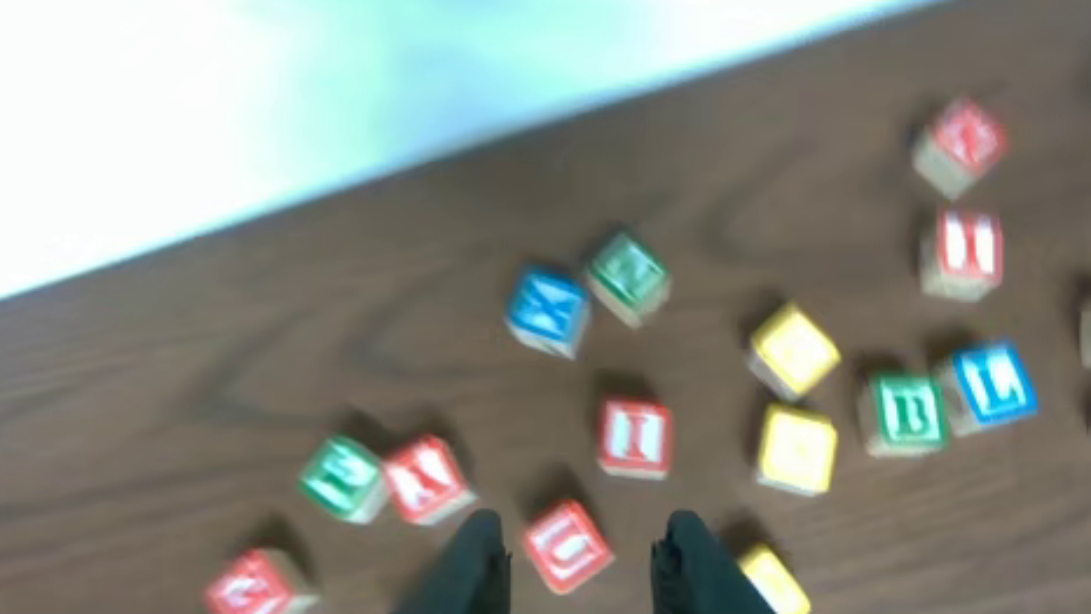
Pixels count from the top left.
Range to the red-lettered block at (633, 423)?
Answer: 14.2 in
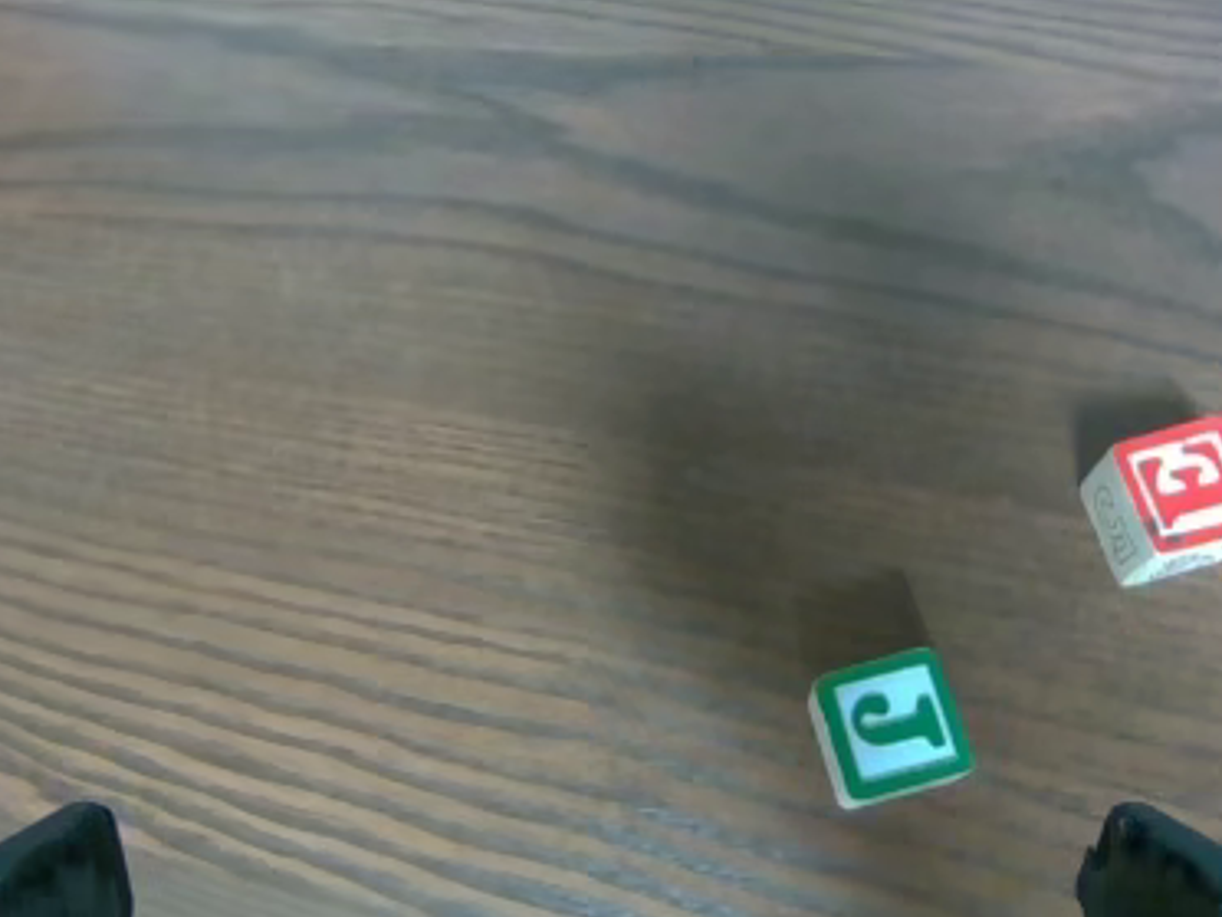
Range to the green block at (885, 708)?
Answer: 9.8 in
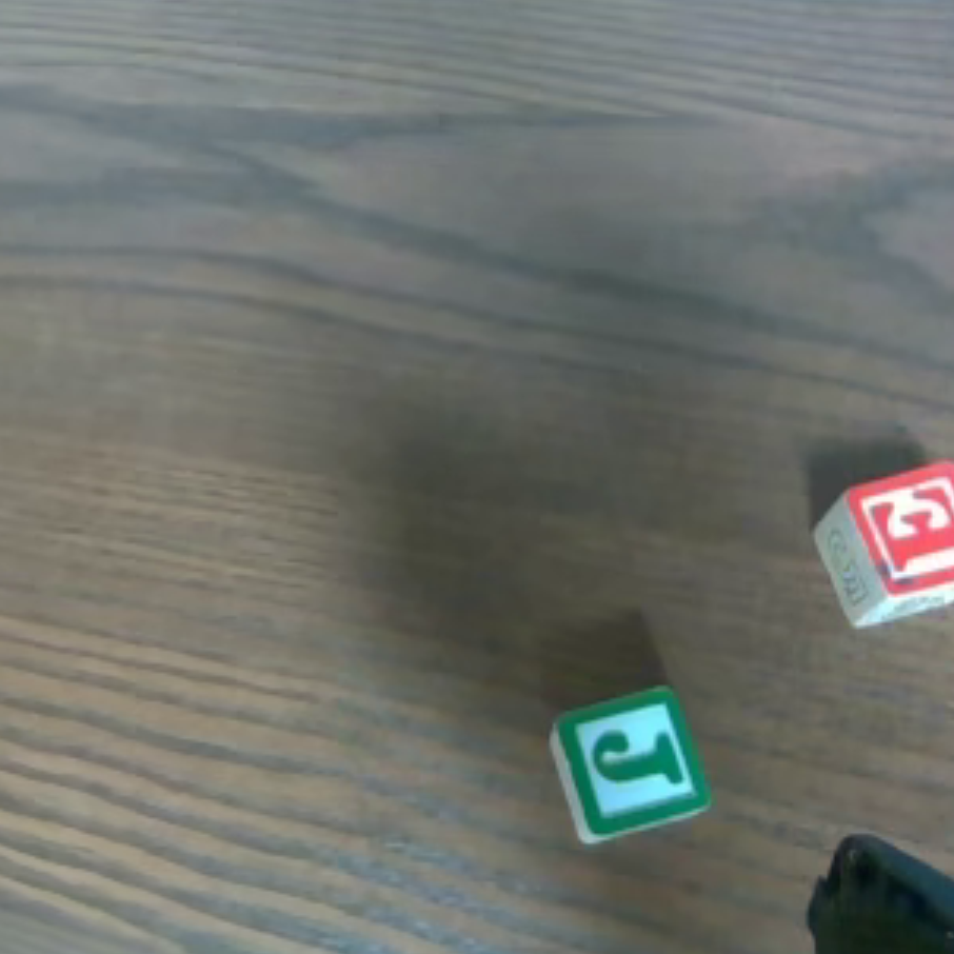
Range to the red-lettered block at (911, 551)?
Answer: 9.9 in
